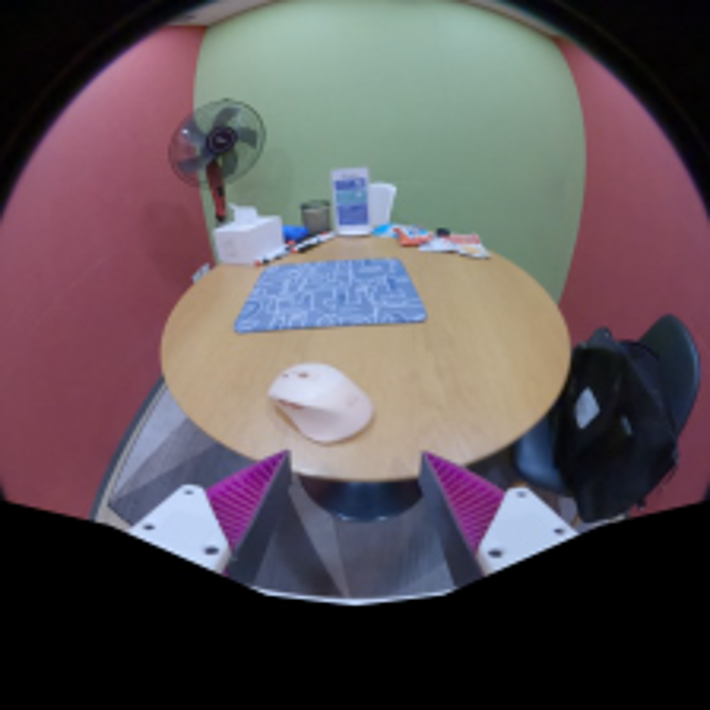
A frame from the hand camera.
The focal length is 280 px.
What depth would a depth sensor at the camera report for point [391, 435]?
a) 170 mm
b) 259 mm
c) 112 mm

b) 259 mm

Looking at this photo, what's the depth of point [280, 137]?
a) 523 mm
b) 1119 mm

b) 1119 mm

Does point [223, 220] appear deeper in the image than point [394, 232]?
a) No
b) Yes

b) Yes

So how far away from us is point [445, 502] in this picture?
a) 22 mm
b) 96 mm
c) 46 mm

b) 96 mm

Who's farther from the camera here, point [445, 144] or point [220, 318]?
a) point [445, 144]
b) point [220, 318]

a) point [445, 144]

